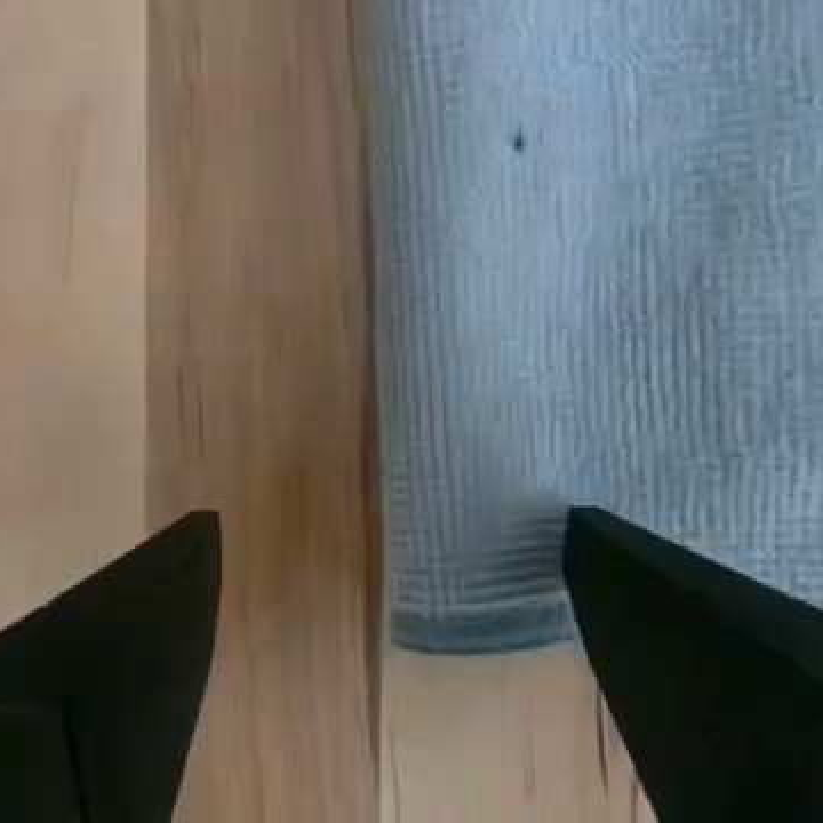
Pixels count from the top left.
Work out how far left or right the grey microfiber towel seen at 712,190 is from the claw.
Roughly 4.7 centimeters right for the grey microfiber towel seen at 712,190.
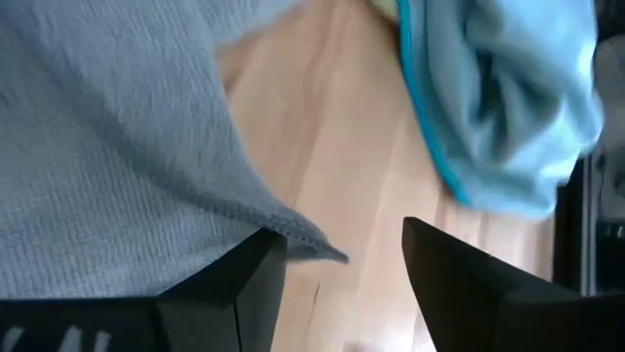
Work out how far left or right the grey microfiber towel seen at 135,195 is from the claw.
Roughly 7.7 centimeters left for the grey microfiber towel seen at 135,195.
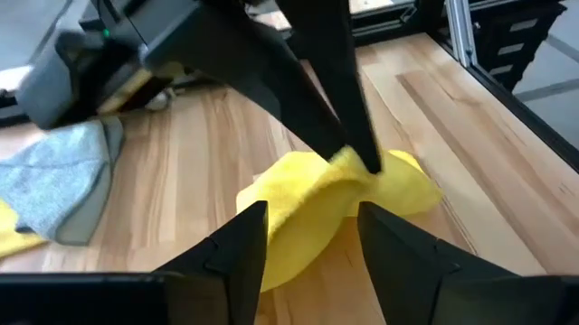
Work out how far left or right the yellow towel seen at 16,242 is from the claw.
Roughly 29.6 centimeters left for the yellow towel seen at 16,242.
